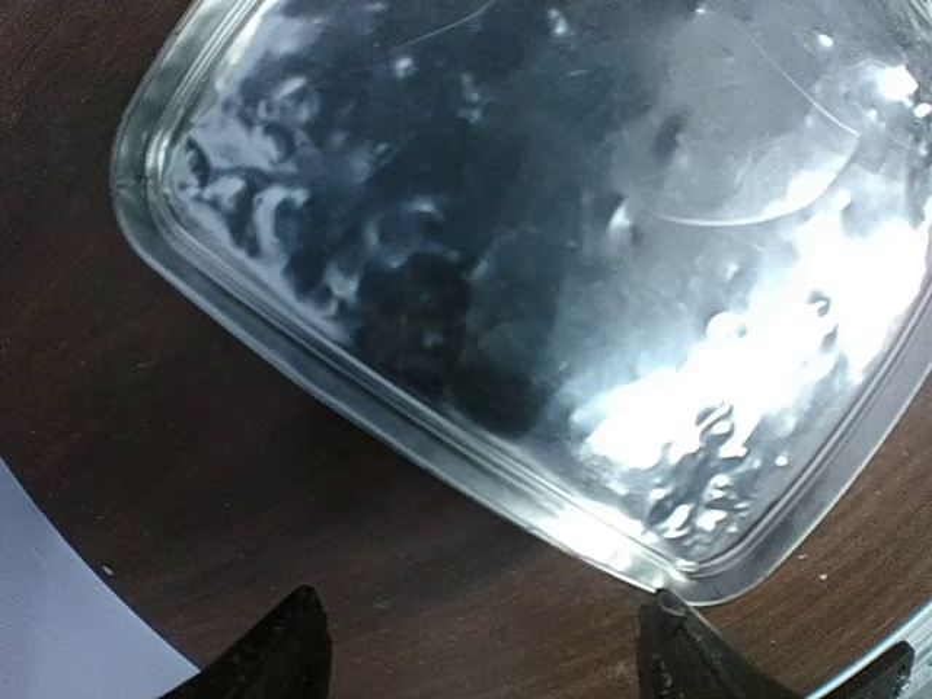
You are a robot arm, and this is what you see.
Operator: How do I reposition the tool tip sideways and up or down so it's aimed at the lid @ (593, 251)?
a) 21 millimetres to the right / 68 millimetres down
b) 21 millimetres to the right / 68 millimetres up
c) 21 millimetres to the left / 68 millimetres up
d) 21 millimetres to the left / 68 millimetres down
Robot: b
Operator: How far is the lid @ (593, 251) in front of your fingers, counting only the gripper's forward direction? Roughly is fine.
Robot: 32 millimetres.
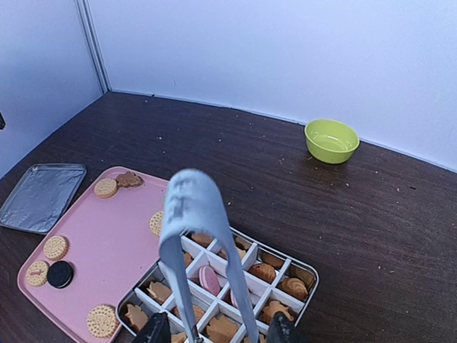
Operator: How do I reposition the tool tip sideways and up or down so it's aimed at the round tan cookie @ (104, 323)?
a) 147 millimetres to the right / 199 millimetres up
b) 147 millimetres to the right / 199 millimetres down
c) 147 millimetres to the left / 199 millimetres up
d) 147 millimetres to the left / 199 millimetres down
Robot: d
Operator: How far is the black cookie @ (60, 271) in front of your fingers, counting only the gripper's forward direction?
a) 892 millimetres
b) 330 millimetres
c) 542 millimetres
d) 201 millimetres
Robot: d
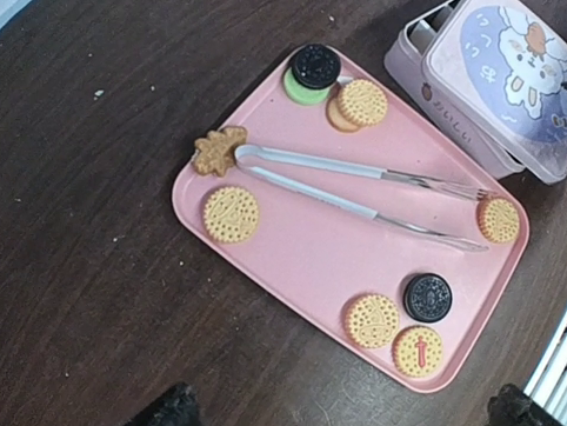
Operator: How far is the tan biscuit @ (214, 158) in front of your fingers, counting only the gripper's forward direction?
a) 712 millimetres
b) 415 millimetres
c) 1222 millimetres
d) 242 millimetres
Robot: d
